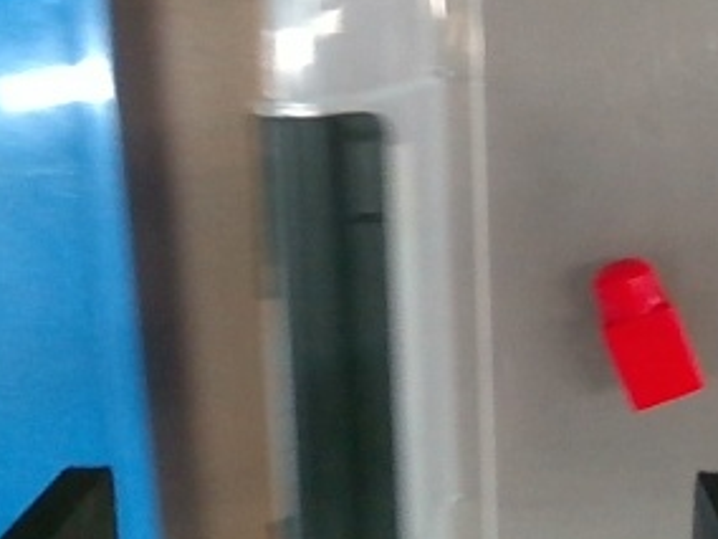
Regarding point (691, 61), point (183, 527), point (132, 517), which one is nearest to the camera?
point (691, 61)

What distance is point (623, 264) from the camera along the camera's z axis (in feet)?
1.36

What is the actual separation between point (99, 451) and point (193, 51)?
19.6cm

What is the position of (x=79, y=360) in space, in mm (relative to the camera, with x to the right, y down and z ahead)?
(-130, 41, 487)

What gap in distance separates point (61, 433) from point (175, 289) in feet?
0.30

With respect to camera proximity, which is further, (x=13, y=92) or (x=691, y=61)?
(x=13, y=92)

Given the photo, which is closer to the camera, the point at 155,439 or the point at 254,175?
the point at 254,175

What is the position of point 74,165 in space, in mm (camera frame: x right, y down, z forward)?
(-131, -49, 468)

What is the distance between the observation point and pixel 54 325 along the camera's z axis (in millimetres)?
486

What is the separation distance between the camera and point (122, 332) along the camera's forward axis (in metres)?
0.45

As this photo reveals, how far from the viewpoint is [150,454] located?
0.49m

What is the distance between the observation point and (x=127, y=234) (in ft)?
1.45

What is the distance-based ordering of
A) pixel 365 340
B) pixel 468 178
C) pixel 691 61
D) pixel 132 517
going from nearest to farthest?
pixel 365 340 < pixel 691 61 < pixel 468 178 < pixel 132 517

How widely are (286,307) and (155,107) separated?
0.694 feet

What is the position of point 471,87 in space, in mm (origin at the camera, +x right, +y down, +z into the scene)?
(49, -80, 423)

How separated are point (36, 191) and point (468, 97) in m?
0.21

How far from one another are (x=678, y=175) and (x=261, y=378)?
21.2 centimetres

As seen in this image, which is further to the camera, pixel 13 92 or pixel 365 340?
pixel 13 92

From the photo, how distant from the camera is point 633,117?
0.41 meters

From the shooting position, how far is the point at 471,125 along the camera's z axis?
427 mm

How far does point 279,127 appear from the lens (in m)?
0.27

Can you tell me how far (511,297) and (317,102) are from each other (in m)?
0.20

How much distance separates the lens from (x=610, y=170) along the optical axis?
419 millimetres
